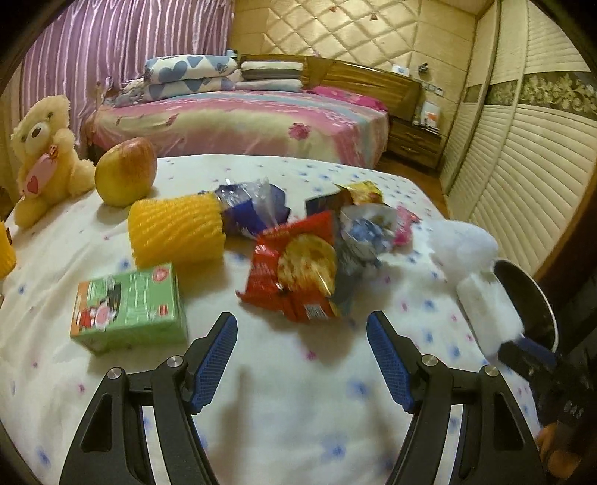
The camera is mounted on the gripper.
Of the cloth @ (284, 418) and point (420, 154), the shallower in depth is the cloth @ (284, 418).
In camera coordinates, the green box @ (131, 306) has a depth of 0.130 meters.
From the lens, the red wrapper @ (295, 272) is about 0.156 meters away.
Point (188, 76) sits 1.198 meters from the camera.
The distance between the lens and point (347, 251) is 0.182 meters.
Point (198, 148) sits 0.774 meters from the camera.
